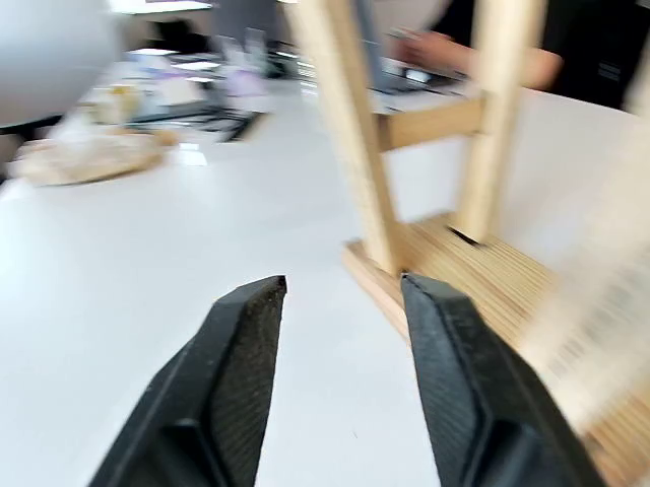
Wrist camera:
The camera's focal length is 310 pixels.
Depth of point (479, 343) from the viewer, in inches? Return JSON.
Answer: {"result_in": 2.4}
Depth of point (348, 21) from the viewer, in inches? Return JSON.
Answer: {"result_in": 6.4}
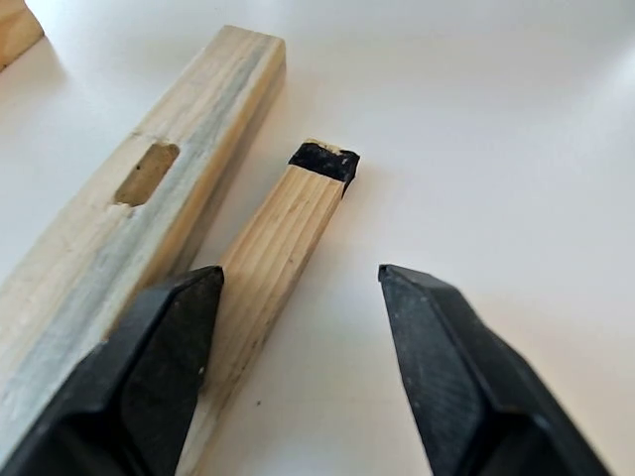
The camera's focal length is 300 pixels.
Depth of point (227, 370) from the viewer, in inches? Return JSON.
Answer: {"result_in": 3.5}
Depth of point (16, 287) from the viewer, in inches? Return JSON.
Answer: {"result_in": 3.5}
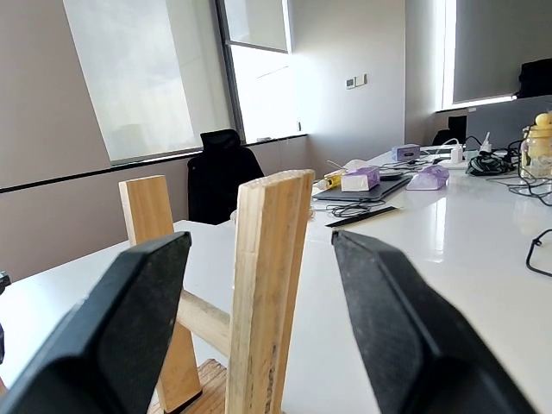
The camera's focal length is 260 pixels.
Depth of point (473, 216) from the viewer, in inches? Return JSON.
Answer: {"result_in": 23.7}
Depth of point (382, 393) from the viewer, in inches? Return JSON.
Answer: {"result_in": 2.6}
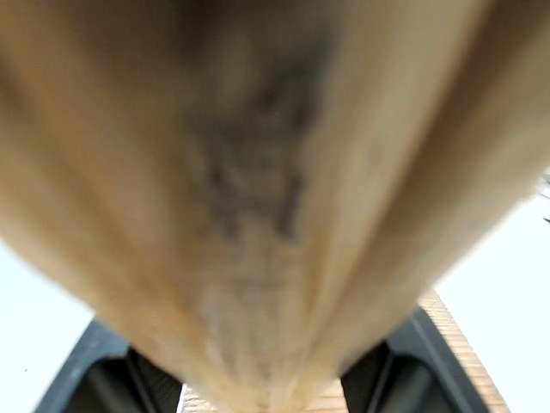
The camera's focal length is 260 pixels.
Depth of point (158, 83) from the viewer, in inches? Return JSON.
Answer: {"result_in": 1.4}
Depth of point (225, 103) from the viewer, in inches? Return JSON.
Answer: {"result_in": 1.4}
